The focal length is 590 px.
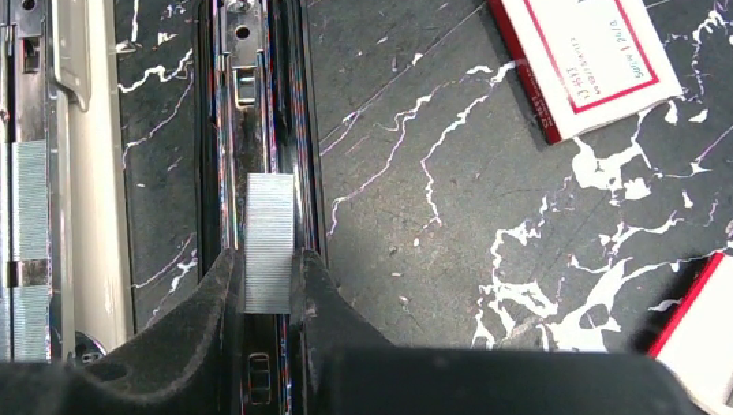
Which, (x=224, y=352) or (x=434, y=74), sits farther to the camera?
(x=434, y=74)

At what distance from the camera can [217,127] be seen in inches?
6.31

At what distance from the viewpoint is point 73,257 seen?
0.527ft

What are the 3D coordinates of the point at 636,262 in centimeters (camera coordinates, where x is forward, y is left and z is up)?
(19.0, -8.2, -1.7)

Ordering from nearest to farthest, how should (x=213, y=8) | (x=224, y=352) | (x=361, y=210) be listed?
(x=224, y=352) → (x=213, y=8) → (x=361, y=210)

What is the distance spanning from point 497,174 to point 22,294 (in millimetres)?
144

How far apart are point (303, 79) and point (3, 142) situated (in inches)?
3.55

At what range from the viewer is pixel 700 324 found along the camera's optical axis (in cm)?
18.1

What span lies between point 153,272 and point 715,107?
0.184 metres

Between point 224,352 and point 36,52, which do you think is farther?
point 36,52

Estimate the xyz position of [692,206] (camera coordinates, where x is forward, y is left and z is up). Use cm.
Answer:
(19.2, -9.9, 0.0)

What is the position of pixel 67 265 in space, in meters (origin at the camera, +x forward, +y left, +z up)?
(0.156, 0.083, -0.016)

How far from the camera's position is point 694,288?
18.1 cm

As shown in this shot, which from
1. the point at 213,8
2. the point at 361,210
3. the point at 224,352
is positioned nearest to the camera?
the point at 224,352

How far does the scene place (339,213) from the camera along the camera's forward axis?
0.615 feet

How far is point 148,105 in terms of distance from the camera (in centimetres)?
18.8

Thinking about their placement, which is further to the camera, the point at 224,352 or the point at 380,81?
the point at 380,81

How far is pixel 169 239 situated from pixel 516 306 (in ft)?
0.361

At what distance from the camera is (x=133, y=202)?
0.185m

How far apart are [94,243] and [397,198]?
9.5cm

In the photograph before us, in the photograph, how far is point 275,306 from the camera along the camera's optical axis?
151 millimetres

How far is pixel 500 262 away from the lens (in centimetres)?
18.8
